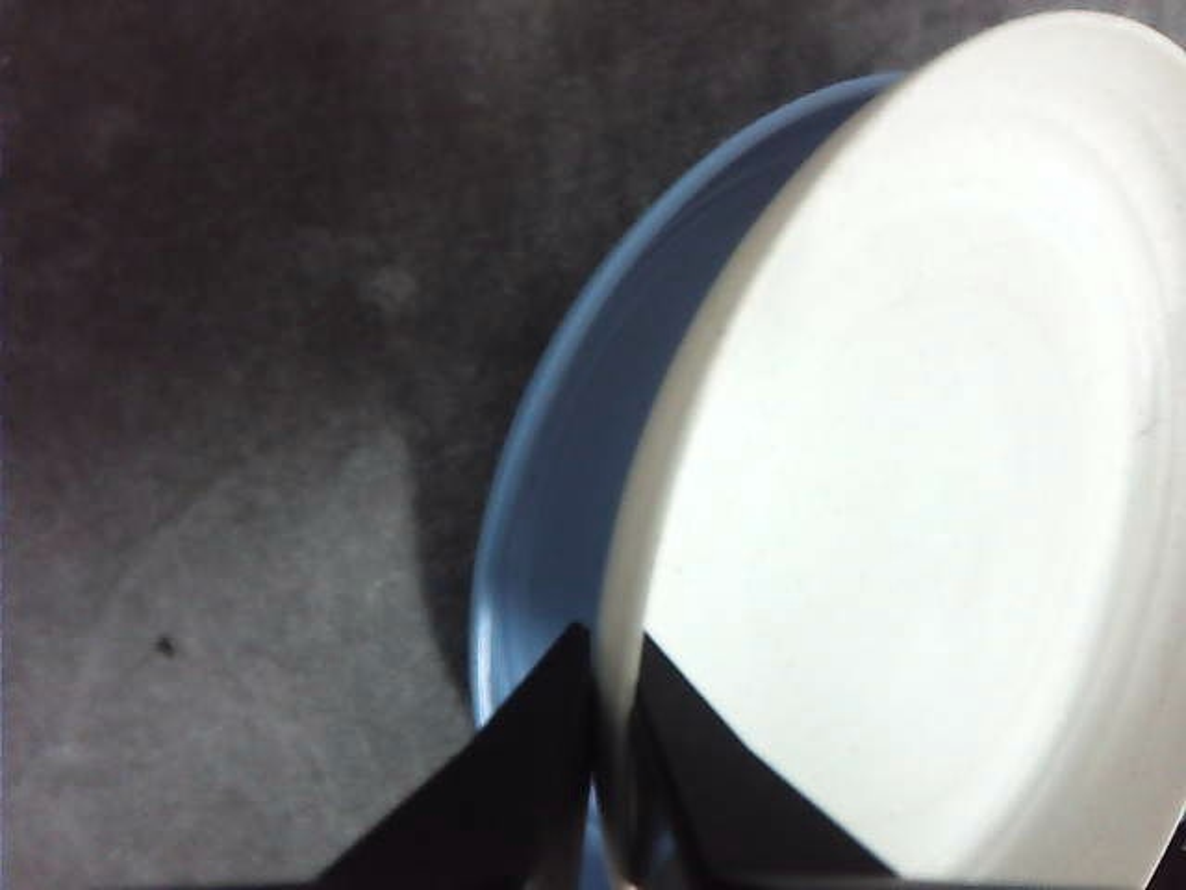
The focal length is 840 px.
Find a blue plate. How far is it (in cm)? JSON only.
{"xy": [603, 366], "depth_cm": 16.2}
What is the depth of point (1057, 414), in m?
0.192
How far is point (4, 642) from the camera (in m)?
0.127
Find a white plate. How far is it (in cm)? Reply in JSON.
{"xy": [899, 536], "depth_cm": 17.0}
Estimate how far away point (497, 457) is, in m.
0.164
